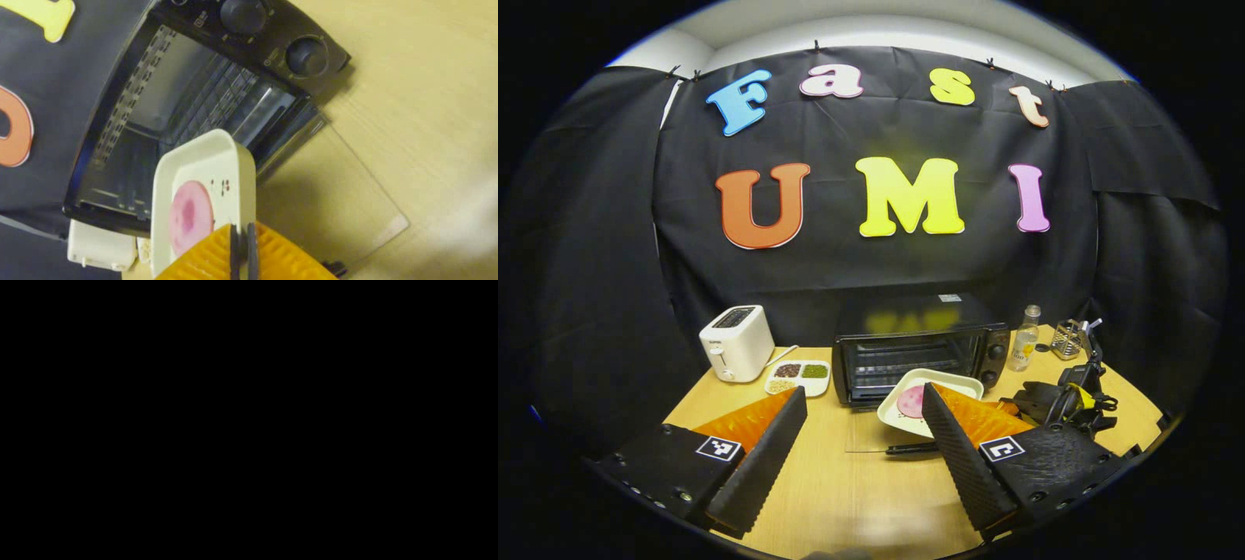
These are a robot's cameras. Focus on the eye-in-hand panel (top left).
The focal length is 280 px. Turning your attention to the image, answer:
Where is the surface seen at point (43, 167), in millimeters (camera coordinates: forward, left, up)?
(648, 616, -109)

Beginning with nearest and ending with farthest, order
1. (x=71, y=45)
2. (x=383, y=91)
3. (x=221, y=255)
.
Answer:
(x=221, y=255) < (x=383, y=91) < (x=71, y=45)

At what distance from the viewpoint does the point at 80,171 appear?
24.7cm

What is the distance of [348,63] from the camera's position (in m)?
0.274

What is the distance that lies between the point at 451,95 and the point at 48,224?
117.9cm

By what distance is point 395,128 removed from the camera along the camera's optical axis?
20.9cm

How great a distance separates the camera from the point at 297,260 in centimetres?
10.5

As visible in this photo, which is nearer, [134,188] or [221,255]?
[221,255]

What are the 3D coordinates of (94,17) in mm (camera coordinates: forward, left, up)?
(476, 343, 305)

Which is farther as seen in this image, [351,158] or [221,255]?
[351,158]

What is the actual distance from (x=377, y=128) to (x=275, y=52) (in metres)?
0.119

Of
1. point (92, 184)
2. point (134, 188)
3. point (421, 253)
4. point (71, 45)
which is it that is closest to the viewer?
point (421, 253)

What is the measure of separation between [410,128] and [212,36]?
0.588 ft

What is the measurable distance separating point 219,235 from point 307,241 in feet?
0.498

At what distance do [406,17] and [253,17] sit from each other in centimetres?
16.6

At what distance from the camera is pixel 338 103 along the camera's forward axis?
277 millimetres

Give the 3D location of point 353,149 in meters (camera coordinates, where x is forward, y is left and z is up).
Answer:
(0.248, -0.100, -0.011)

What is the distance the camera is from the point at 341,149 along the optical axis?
26.1 cm

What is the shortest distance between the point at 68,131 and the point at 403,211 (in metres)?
0.740

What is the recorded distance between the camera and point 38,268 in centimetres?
54.5

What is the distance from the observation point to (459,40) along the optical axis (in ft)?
0.536

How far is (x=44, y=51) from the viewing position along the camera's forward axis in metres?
0.471

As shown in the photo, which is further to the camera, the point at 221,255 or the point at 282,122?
the point at 282,122
